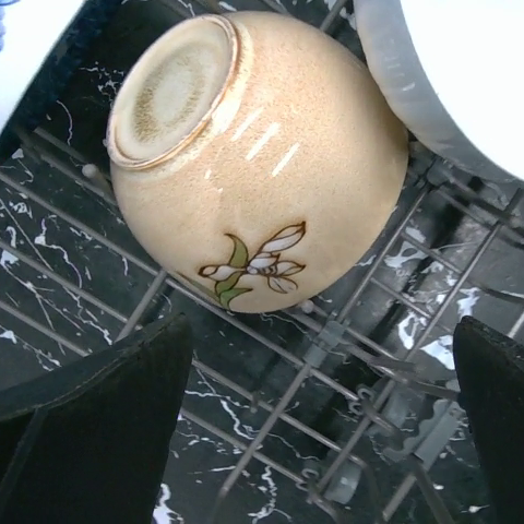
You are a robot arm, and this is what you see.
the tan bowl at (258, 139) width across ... 107 millimetres
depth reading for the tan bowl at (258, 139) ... 139 millimetres
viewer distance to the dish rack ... 290 millimetres
